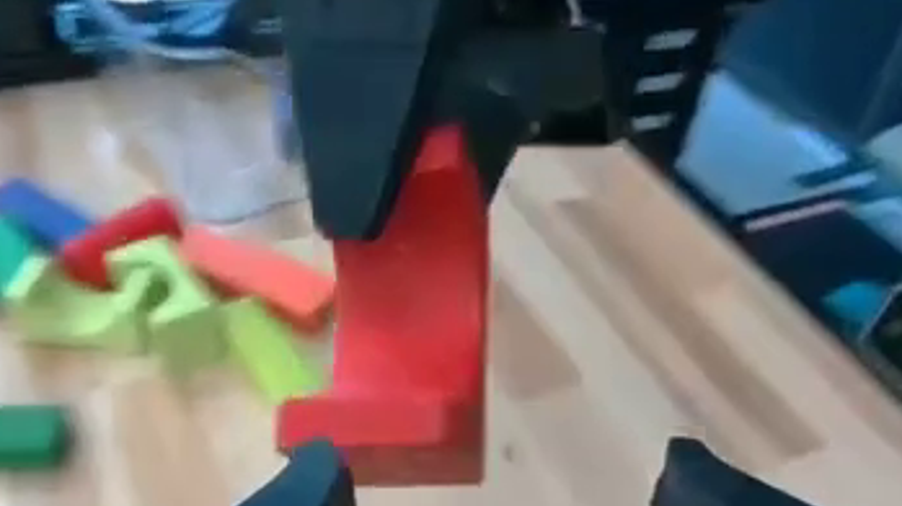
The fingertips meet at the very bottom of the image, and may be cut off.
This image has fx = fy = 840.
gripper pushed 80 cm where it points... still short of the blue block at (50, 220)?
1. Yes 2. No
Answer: 2
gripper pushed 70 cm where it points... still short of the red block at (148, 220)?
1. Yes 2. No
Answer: 2
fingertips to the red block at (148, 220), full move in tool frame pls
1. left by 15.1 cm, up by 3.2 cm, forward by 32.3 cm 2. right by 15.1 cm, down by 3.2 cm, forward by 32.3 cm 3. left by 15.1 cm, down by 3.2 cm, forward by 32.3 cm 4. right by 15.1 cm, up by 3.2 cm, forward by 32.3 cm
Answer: 3
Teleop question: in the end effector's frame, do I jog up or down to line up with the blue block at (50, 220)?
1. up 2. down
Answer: 2
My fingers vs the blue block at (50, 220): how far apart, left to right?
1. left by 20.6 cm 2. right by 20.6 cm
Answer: 1
